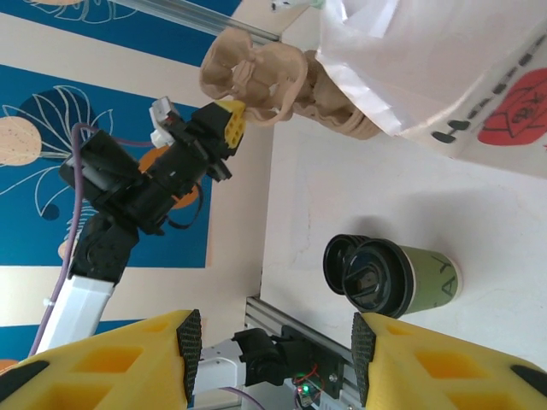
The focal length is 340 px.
what is distance of point (338,313) to the camera
(in cm) I'd estimate 58.0 centimeters.
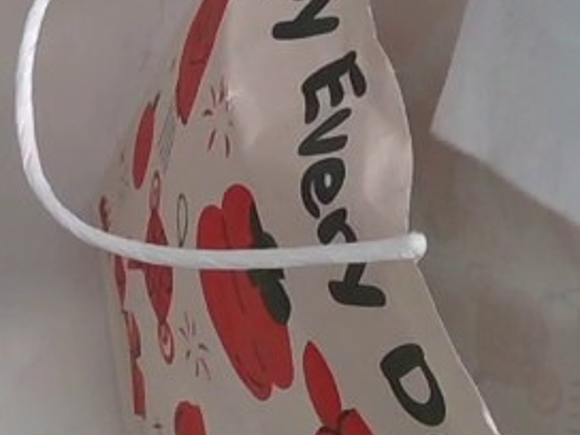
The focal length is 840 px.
what is distance of point (280,77) to the camera
(in cm) I'd estimate 20.6 centimeters.
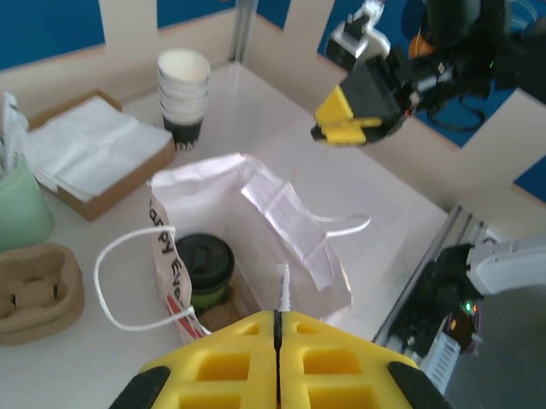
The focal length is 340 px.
what is distance of point (384,53) to the camera
(in cm) I'd estimate 34.3 centimeters.
